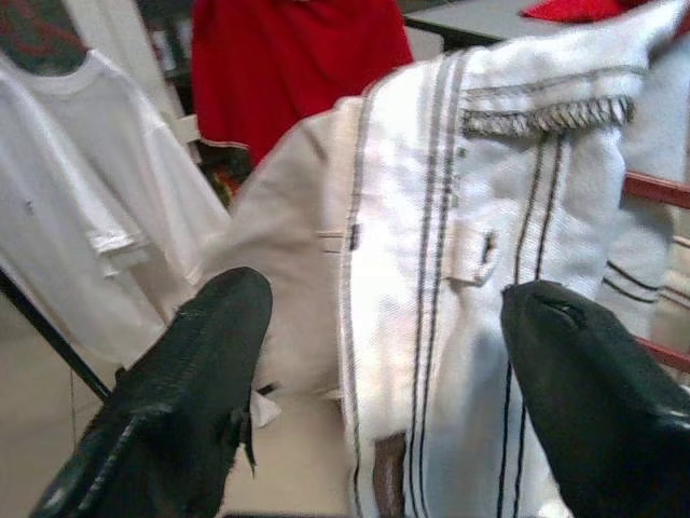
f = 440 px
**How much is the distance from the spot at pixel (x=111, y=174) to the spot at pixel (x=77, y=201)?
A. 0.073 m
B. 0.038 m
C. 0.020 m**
A

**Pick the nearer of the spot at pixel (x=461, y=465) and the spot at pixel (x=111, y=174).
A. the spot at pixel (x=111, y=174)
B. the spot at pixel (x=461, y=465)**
B

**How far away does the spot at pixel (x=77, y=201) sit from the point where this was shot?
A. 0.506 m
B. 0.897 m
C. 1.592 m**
A

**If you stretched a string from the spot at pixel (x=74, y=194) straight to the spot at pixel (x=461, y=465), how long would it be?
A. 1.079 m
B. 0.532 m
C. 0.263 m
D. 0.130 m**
B

